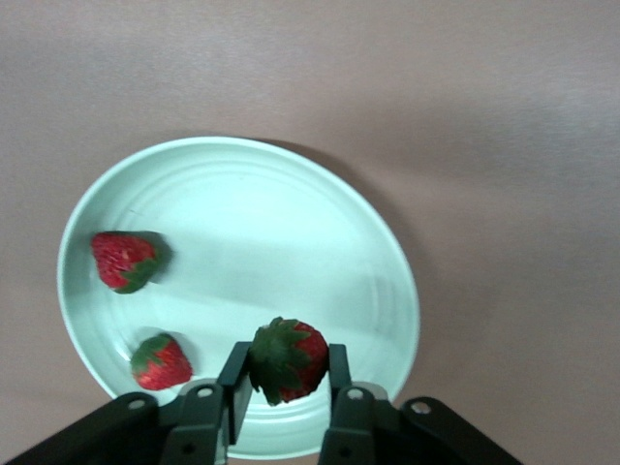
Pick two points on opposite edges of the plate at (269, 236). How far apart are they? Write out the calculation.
Real size ≈ 18.5 cm
Opposite edges: (58, 266), (409, 268)
Size in the image = sqrt((409 - 58)^2 + (268 - 266)^2) = 351 px
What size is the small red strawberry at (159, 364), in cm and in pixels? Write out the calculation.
Real size ≈ 3.1 cm
Opposite edges: (149, 339), (168, 387)
Size in the image = sqrt((168 - 149)^2 + (387 - 339)^2) = 52 px
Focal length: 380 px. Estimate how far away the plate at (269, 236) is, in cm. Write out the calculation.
Depth = focal length * real size / size in the image = 380 * 18.5 / 351 = 20.0 cm
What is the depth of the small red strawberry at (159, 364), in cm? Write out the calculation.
Depth = focal length * real size / size in the image = 380 * 3.1 / 52 = 22.7 cm
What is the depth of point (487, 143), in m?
0.184
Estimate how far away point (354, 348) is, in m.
0.221
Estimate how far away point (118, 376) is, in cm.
23.2
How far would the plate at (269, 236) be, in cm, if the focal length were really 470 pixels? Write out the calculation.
Depth = focal length * real size / size in the image = 470 * 18.5 / 351 = 24.8 cm
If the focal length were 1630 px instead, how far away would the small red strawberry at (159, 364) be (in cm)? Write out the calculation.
Depth = focal length * real size / size in the image = 1630 * 3.1 / 52 = 97.2 cm
